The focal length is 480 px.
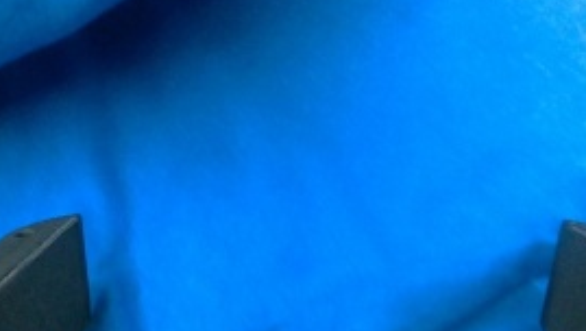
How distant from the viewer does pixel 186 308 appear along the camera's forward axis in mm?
88

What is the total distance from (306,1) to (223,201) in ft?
0.188

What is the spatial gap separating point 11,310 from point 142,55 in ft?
0.259

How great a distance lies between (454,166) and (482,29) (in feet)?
0.119

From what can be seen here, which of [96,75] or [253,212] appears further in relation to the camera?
[96,75]

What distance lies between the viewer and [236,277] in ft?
0.296

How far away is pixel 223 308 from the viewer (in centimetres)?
8.7

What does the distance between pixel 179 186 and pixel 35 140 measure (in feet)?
0.135

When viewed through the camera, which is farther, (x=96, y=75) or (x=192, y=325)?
(x=96, y=75)

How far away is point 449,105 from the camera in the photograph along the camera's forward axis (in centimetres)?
10.5

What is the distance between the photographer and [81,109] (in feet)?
0.382

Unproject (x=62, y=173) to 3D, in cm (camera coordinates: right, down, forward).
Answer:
(-5.3, 0.2, 10.7)

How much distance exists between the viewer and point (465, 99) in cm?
10.6

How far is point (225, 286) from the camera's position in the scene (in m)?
0.090

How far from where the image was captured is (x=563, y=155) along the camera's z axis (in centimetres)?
9.9

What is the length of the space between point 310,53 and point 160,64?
0.039 meters

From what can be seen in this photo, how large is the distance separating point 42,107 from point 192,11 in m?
0.046

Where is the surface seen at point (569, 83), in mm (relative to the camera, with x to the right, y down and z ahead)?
(59, -17, 106)

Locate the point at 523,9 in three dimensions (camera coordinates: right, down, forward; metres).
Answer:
(0.053, -0.036, 0.115)

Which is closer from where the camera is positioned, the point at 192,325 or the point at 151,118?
the point at 192,325

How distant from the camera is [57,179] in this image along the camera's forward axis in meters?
0.106
